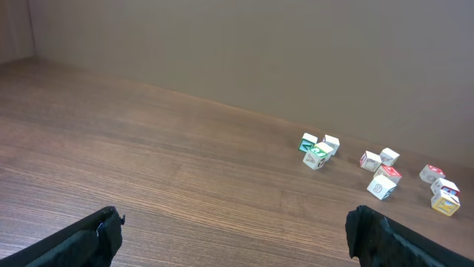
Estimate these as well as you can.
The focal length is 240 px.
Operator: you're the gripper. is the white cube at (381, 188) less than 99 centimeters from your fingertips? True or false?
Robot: true
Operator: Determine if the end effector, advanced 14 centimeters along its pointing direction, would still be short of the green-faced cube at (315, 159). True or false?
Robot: true
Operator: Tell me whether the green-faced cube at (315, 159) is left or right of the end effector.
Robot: Hmm, right.
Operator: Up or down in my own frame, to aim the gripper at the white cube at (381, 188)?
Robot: To aim directly at the white cube at (381, 188), the end effector must shift, in its own frame, down.
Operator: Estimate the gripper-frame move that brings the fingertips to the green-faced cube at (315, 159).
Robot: You'd move 14.7 centimeters right, 17.0 centimeters down and 31.6 centimeters forward.
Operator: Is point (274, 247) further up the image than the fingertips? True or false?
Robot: False.
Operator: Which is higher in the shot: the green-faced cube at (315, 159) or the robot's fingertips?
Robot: In the shot, the green-faced cube at (315, 159) appears higher than the robot's fingertips.
